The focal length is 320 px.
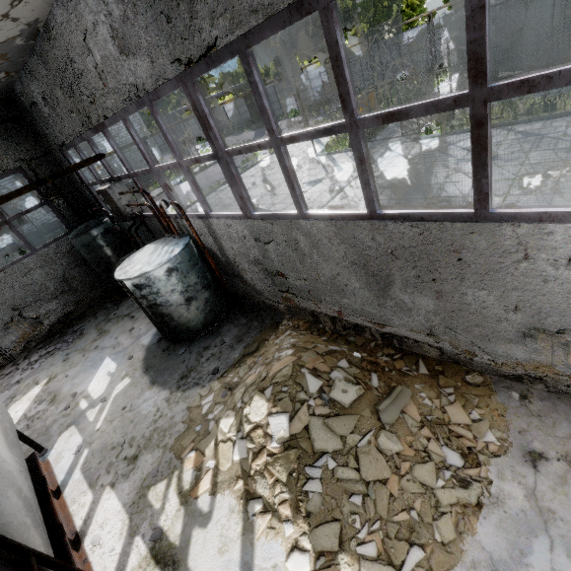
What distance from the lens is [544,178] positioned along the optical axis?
8.38m

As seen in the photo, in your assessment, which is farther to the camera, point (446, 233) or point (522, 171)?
point (522, 171)

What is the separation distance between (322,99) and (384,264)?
131 ft

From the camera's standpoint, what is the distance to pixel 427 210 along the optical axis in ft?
12.2

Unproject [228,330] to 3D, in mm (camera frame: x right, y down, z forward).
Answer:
(-1414, 1123, 7960)

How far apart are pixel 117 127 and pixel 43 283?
93.5ft

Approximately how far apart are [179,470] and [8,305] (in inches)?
377

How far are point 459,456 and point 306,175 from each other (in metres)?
15.0

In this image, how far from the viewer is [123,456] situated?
604cm

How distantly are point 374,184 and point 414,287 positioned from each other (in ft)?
5.22

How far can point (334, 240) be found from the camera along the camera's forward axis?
492 cm

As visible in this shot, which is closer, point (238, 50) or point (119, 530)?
point (238, 50)

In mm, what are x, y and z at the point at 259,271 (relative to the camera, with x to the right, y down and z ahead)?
(-561, -318, 7080)

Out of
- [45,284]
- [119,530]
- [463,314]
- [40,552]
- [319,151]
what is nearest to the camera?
[40,552]

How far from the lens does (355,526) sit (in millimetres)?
3709

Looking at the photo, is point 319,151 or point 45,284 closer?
point 45,284

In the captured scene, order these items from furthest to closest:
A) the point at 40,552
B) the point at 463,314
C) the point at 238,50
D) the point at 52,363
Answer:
the point at 52,363 > the point at 463,314 > the point at 238,50 > the point at 40,552

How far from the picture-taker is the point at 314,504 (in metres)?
3.95

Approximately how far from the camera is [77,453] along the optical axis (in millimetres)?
6527

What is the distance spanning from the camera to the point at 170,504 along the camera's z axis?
4.96 m

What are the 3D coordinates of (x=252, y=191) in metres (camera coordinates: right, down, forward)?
(-1.80, -5.29, 17.70)

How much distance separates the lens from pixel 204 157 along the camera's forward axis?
18.8 ft

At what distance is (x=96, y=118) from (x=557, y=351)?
9.64 meters
